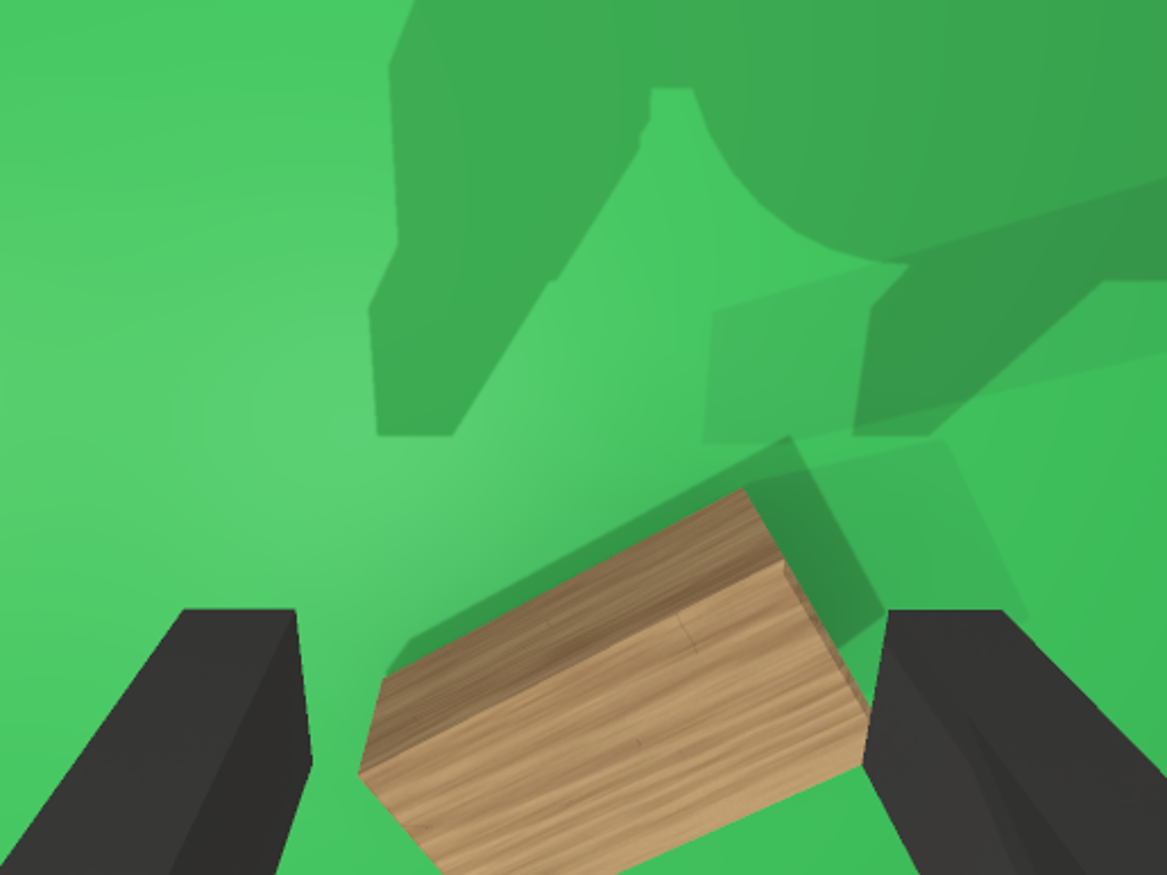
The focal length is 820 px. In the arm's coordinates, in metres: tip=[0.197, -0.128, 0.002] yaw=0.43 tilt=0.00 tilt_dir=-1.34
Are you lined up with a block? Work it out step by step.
Block: at (615, 717)
Going straight down, the gripper lands at: (566, 485)
Error right in the image ≈ 0.007 m
Error up in the image ≈ -0.030 m
Image right, in the arm's axes = (cos(yaw), sin(yaw)) = (cos(0.43), sin(0.43)) = (0.909, 0.417)
Image up, in the arm's axes = (-sin(yaw), cos(yaw)) = (-0.417, 0.909)
Move = error right · image right + error up · image up = 0.007 · (0.909, 0.417) + (-0.030) · (-0.417, 0.909) = (0.019, -0.024) m
Target = tip + move = (0.197, -0.128) + (0.019, -0.024) = (0.216, -0.152) m
Distance to move = √(0.019² + (-0.024)²) = 0.031 m
Lined up (within 0.02 m)? 0.031 ≥ 0.02, so no
